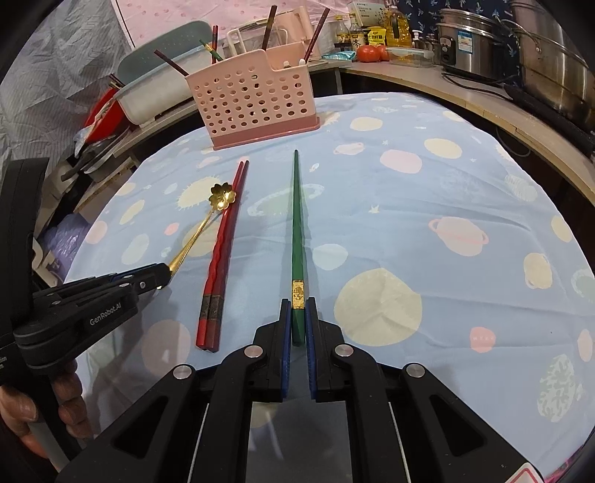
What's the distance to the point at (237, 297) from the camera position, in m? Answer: The camera sees the point at (237, 297) at a depth of 0.155 metres.
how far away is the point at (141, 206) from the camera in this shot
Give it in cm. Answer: The z-distance from the camera to the point at (141, 206) is 28.8 centimetres.
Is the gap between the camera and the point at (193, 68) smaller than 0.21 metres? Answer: No
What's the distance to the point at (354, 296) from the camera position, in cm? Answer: From the lens, the point at (354, 296) is about 13.7 centimetres away.
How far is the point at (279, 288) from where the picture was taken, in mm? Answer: The range from the camera to the point at (279, 288) is 152 millimetres.
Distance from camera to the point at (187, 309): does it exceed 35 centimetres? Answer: No
